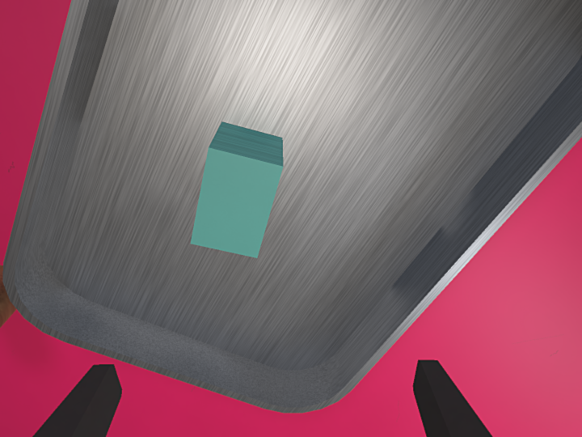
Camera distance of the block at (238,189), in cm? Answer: 17.0
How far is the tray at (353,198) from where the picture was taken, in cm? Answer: 22.0
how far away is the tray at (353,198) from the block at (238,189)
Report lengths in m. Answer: 0.077
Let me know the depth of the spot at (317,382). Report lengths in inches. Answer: 10.6
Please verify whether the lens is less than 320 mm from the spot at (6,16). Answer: Yep.
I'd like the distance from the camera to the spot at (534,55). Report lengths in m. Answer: 0.187
